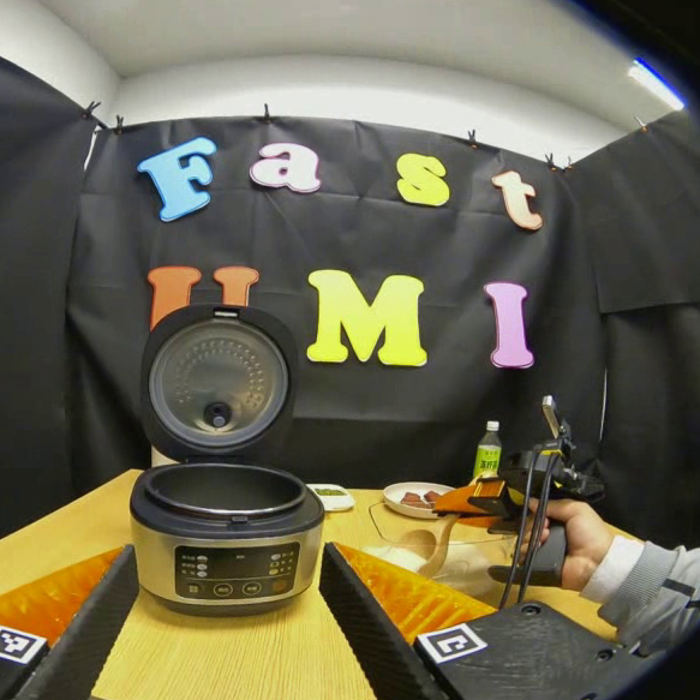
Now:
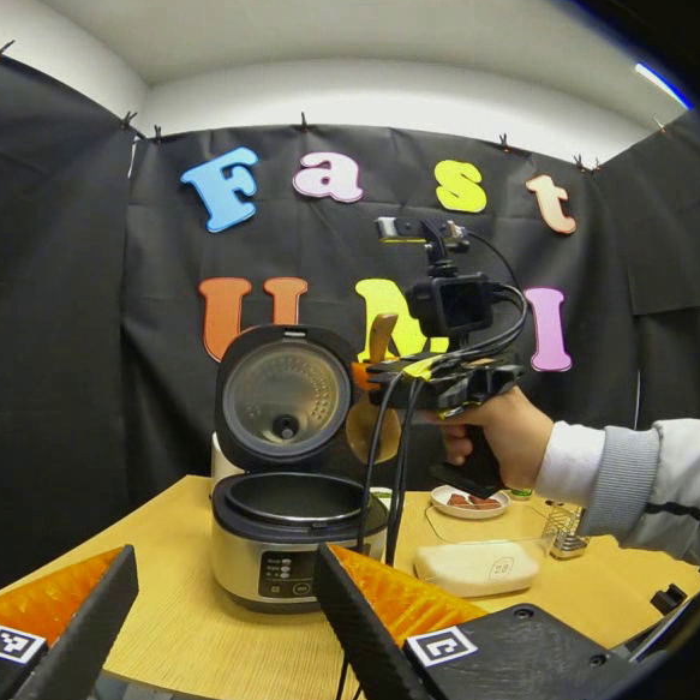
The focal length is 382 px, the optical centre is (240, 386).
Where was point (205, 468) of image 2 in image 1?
[146, 461]
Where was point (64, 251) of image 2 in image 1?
[13, 237]
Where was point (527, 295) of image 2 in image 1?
[488, 290]
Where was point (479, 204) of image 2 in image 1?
[442, 198]
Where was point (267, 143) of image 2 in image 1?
[227, 134]
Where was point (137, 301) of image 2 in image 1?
[84, 290]
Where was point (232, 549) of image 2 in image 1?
[149, 544]
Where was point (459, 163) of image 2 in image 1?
[423, 157]
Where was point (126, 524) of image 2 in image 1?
[56, 517]
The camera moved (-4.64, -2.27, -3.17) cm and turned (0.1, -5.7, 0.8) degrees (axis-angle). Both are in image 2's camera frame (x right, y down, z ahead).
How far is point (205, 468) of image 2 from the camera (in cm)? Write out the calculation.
Same point in image 1: (146, 461)
Lens distortion: too large to triangulate
Depth by eye ≈ 109.9 cm
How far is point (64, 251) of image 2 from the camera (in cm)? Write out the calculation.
Same point in image 1: (13, 237)
Lens distortion: too large to triangulate
Depth by eye ≈ 88.9 cm
